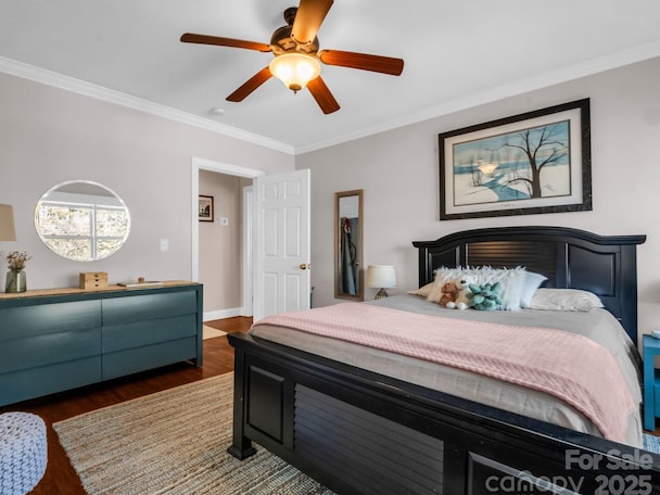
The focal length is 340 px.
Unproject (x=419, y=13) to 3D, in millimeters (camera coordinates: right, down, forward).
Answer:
(543, -1418, 2117)

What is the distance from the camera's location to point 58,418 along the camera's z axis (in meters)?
2.29

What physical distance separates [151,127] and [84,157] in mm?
697

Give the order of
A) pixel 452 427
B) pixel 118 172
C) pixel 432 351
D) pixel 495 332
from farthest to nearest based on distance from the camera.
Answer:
pixel 118 172 > pixel 495 332 > pixel 432 351 > pixel 452 427

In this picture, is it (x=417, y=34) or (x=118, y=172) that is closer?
(x=417, y=34)

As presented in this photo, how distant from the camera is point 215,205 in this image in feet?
17.8

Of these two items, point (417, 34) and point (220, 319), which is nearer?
point (417, 34)

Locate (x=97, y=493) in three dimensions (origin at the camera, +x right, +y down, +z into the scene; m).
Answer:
(-1.08, 1.14, 1.58)

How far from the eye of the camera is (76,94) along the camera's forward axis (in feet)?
9.85

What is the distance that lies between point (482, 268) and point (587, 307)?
2.65 ft

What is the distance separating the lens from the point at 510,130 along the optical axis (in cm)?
305

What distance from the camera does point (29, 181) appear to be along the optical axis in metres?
2.76

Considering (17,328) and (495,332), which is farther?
(17,328)

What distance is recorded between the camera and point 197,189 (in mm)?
3796

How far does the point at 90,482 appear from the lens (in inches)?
64.9

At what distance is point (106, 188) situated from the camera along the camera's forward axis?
317 cm

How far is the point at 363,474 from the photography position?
1.31m

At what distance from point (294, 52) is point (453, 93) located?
1.85 metres

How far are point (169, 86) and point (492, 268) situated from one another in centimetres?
324

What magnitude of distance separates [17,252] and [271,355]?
2.43m

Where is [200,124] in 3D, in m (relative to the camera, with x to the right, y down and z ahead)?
(-1.43, -1.35, 3.82)

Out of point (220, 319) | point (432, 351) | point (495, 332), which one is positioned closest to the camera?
point (432, 351)

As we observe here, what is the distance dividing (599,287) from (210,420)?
293cm
